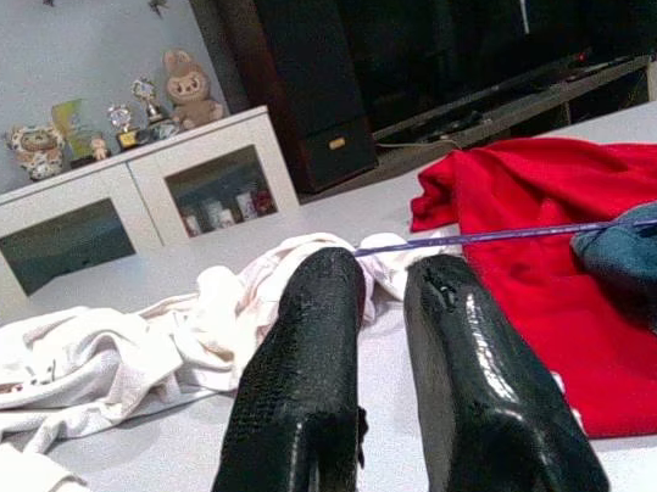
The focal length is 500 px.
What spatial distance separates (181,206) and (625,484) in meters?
1.254

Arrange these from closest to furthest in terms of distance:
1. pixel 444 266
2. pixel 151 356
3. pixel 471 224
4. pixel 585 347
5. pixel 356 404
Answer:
pixel 356 404 → pixel 444 266 → pixel 585 347 → pixel 151 356 → pixel 471 224

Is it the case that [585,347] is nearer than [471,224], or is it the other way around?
[585,347]

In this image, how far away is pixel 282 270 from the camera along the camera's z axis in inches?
15.94

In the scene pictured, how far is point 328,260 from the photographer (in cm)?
9.1

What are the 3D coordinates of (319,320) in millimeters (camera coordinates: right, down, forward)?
(-1, 11, 72)

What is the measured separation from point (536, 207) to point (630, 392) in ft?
0.908

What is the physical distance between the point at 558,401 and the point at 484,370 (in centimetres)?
1.0

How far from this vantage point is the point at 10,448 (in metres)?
0.375

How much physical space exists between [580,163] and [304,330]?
0.583 metres

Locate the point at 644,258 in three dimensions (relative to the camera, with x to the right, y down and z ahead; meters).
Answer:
(0.197, 0.008, 0.301)

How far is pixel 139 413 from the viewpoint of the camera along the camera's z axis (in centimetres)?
39.0

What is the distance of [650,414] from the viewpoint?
232 millimetres

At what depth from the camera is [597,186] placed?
18.95 inches

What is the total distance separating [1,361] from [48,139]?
1.203 metres

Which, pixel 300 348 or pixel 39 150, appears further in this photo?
pixel 39 150

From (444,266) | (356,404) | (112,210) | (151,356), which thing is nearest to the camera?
(356,404)

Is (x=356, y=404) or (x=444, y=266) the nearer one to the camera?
(x=356, y=404)

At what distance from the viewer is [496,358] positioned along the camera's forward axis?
0.209ft

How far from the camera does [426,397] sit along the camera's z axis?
78 millimetres

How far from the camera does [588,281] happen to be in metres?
0.346

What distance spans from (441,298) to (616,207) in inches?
16.99

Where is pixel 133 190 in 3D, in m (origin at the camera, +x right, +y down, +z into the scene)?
(-0.476, -0.136, 1.209)
